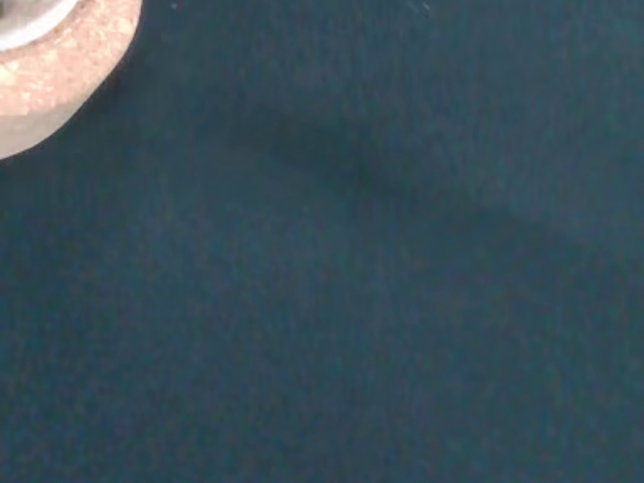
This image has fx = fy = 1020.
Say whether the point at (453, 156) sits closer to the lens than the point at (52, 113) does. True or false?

False.

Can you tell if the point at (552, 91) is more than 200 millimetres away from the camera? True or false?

True.

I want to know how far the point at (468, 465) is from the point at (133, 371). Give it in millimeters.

98

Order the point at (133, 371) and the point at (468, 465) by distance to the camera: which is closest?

point at (133, 371)

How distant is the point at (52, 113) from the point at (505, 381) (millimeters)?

150

